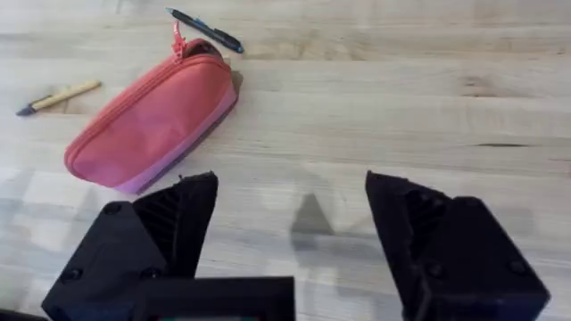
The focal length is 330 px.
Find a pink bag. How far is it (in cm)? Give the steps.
Pixel: (163, 111)
Edges: (122, 92), (186, 148)
Size in pixels = sqrt((186 - 122)^2 + (148 - 92)^2) = 85 px
Real size ≈ 9.9 cm
Depth = focal length * real size / size in pixels = 330 * 9.9 / 85 = 38.4 cm
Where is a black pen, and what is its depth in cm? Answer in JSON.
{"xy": [230, 43], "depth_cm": 45.7}
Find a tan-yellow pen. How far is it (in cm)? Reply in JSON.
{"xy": [52, 99], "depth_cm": 50.0}
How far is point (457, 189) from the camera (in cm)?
37.4
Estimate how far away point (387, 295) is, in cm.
36.8
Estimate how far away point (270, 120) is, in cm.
43.4
